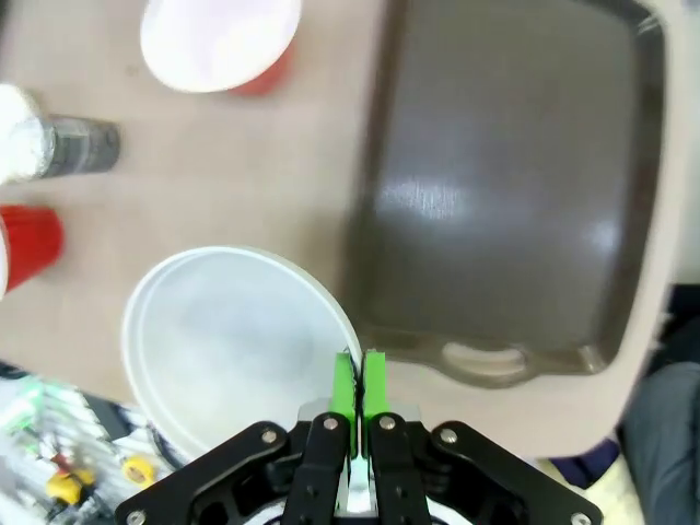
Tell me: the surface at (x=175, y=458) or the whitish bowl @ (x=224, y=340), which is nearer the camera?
the whitish bowl @ (x=224, y=340)
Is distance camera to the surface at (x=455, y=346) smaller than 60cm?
yes
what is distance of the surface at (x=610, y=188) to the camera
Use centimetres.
approx. 32.2cm
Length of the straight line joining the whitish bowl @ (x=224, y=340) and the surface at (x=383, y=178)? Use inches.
approx. 7.8in
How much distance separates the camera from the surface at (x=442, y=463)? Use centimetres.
approx. 9.4cm
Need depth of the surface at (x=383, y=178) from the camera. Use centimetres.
approx. 32.3cm
